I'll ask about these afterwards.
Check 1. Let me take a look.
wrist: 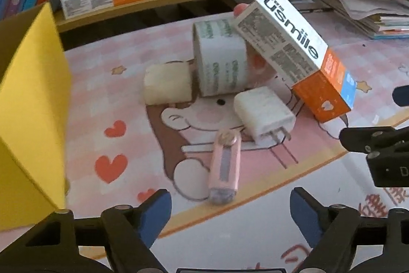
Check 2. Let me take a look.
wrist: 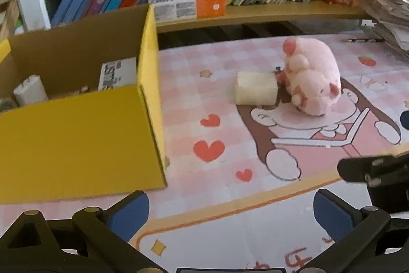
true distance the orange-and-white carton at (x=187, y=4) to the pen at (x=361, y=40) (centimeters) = 38
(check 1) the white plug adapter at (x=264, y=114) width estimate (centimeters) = 5
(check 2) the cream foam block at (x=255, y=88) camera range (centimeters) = 35
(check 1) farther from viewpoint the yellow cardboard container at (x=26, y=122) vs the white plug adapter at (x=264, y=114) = white plug adapter
